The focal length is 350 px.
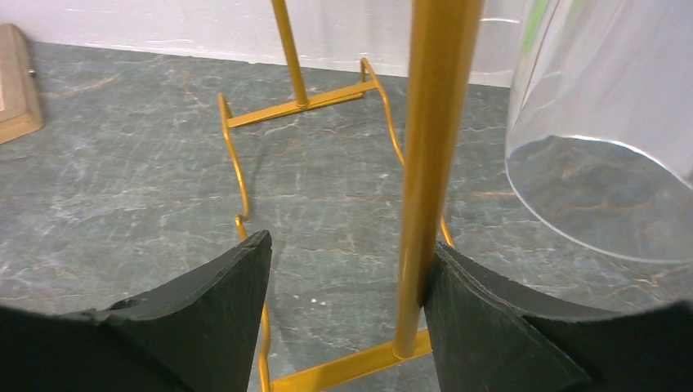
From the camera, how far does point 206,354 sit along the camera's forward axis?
8.1cm

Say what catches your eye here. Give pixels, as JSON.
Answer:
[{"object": "clear glass", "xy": [605, 122]}]

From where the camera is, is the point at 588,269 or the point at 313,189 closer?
the point at 588,269

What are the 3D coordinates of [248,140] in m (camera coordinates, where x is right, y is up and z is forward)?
(-0.102, 0.060, 0.371)

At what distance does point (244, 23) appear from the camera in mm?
446

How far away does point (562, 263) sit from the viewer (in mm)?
260

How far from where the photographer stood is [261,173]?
13.34 inches

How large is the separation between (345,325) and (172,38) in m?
0.466

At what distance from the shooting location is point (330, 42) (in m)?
0.433

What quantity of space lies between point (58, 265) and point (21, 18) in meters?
0.484

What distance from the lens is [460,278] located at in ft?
0.302

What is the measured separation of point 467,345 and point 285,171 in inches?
10.78

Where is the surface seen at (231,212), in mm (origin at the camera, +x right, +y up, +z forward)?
(-100, -14, 312)

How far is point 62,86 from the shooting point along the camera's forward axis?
46.5cm

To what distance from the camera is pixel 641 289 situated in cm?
24.4

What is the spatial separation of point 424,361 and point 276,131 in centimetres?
26.3

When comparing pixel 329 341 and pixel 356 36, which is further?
pixel 356 36

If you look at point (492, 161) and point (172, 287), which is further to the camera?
point (492, 161)
